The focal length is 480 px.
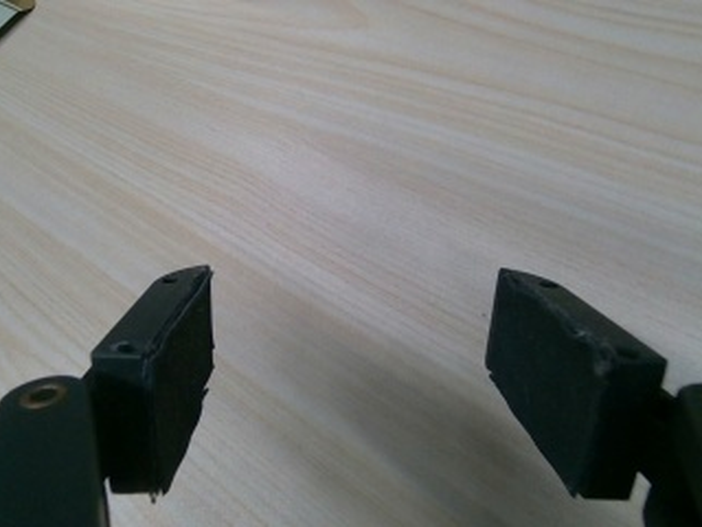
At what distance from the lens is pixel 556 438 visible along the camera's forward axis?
0.079 metres

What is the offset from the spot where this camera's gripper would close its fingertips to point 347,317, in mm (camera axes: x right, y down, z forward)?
(1, 9, 25)

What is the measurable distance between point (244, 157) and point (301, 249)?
0.143ft

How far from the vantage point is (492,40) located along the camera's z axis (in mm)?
169

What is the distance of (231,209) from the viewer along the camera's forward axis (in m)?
0.159

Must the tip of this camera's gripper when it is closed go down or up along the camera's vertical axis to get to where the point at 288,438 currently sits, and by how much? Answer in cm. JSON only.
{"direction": "down", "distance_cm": 4.1}

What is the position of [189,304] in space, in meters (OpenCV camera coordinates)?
(-0.028, 0.007, 0.080)

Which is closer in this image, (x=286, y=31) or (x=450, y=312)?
(x=450, y=312)

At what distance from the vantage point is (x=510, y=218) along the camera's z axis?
143 millimetres

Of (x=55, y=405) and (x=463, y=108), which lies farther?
(x=463, y=108)

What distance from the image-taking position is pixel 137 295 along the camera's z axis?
0.152 meters

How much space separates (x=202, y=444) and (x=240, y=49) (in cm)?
14.9

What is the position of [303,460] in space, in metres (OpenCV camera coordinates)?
(-0.013, 0.052, 0.125)

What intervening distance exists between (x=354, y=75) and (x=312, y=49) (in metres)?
0.023

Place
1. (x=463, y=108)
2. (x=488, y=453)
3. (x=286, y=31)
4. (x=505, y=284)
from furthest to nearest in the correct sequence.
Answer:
1. (x=286, y=31)
2. (x=463, y=108)
3. (x=488, y=453)
4. (x=505, y=284)

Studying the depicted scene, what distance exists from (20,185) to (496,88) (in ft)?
0.600

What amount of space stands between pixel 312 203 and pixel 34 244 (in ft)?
0.350

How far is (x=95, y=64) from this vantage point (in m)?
0.200

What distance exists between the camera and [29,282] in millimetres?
160

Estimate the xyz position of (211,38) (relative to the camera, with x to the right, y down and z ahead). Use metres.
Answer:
(-0.058, -0.094, 0.193)

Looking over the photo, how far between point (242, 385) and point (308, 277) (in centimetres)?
3.7

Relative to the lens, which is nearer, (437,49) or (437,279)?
(437,279)

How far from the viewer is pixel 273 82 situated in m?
0.178

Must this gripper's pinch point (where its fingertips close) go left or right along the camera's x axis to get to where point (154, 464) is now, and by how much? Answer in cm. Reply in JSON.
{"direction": "left", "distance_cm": 2.6}

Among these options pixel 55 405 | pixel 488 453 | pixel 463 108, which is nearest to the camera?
pixel 55 405

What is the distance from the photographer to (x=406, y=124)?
0.528 feet

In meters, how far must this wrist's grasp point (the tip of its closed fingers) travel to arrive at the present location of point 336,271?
0.032
